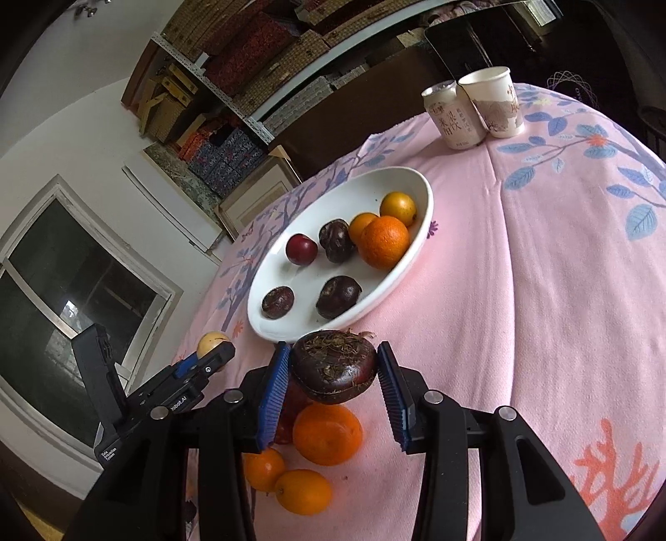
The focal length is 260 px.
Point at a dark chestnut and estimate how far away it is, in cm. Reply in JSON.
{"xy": [278, 301], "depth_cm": 28.5}
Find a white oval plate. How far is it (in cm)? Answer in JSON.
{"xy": [361, 194], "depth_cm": 34.6}
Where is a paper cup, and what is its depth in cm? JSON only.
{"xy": [489, 96], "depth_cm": 19.4}
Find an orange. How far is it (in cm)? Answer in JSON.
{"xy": [327, 433], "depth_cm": 13.4}
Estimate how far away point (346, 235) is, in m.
0.264
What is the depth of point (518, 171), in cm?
18.9
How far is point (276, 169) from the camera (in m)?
1.176
